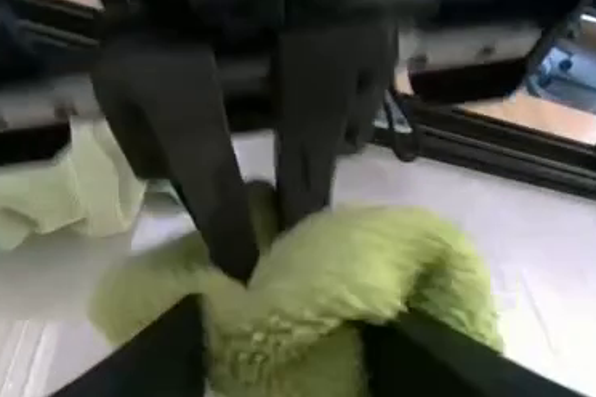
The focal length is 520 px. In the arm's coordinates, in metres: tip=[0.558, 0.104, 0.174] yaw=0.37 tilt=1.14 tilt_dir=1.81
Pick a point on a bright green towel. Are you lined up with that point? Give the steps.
Bright green towel: pixel (367, 263)
Where the gripper would land, going straight down: (293, 315)
Error right in the picture ≈ 0.005 m
Error up in the picture ≈ -0.003 m
Picture right, in the arm's axes = (cos(yaw), sin(yaw)) = (cos(0.37), sin(0.37)) = (0.932, 0.362)
Picture up, in the arm's axes = (-sin(yaw), cos(yaw)) = (-0.362, 0.932)
Move = error right × picture right + error up × picture up = 0.005 × (0.932, 0.362) + (-0.003) × (-0.362, 0.932) = (0.006, -0.001) m
Goal = tip + move = (0.558, 0.104) + (0.006, -0.001) = (0.564, 0.103) m
Length of the move = √(0.006² + (-0.001)²) = 0.006 m
Lined up (within 0.02 m)? 0.006 < 0.02, so yes
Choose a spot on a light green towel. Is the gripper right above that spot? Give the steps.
Light green towel: pixel (79, 191)
Where the gripper would land, going straight down: (293, 315)
Error right in the picture ≈ -0.068 m
Error up in the picture ≈ 0.137 m
Picture right, in the arm's axes = (cos(yaw), sin(yaw)) = (cos(0.37), sin(0.37)) = (0.932, 0.362)
Picture up, in the arm's axes = (-sin(yaw), cos(yaw)) = (-0.362, 0.932)
Move = error right × picture right + error up × picture up = -0.068 × (0.932, 0.362) + 0.137 × (-0.362, 0.932) = (-0.113, 0.103) m
Goal = tip + move = (0.558, 0.104) + (-0.113, 0.103) = (0.445, 0.207) m
Length of the move = √((-0.113)² + 0.103²) = 0.153 m
Lined up (within 0.02 m)? 0.153 ≥ 0.02, so no
